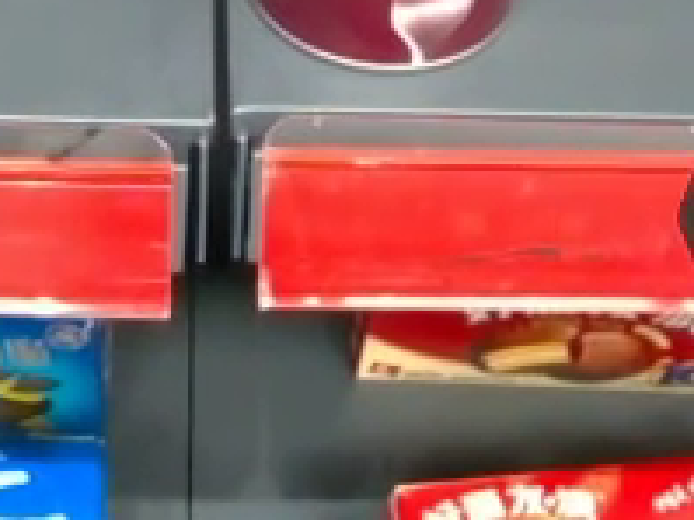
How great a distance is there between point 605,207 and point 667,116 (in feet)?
0.086

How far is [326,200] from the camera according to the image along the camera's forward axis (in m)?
0.260

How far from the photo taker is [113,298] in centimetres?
26.3

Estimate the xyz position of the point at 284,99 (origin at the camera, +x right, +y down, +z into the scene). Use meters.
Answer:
(-0.015, -0.037, 0.265)

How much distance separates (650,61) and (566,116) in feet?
0.096

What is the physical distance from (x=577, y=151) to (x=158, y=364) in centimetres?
42.3

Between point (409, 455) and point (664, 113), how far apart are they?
39.2 cm

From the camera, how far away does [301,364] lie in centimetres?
66.1

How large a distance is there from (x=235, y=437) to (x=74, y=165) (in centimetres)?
39.8

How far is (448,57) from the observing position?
0.274m

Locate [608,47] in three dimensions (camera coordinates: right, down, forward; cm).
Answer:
(6.1, -5.1, 28.5)

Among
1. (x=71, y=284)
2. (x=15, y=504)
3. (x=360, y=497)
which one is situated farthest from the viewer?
(x=360, y=497)

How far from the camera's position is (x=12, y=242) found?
0.838 ft

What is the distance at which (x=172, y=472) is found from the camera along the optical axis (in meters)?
0.616

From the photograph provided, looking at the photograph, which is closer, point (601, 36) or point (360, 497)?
point (601, 36)

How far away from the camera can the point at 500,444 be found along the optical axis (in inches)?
25.50

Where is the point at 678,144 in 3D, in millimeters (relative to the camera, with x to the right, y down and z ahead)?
(73, -26, 271)

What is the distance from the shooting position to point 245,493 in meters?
0.615

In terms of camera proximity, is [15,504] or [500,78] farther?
[15,504]

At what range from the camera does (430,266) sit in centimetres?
26.8

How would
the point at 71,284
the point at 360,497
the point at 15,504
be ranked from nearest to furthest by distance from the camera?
the point at 71,284 → the point at 15,504 → the point at 360,497

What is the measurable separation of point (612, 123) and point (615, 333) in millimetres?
385

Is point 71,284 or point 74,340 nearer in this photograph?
point 71,284
